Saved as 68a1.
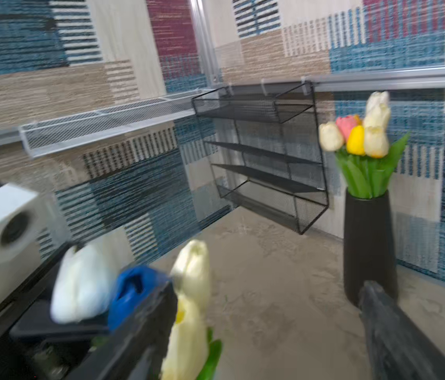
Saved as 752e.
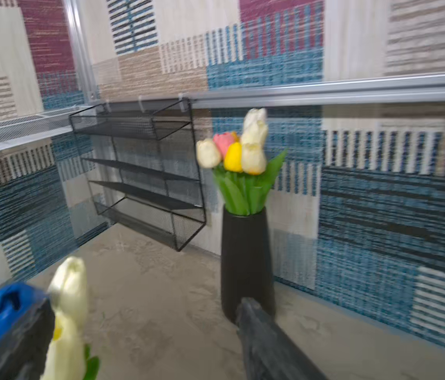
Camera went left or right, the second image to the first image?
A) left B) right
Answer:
A
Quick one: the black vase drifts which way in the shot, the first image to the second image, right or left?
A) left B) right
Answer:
A
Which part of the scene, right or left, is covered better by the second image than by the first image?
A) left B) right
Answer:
B
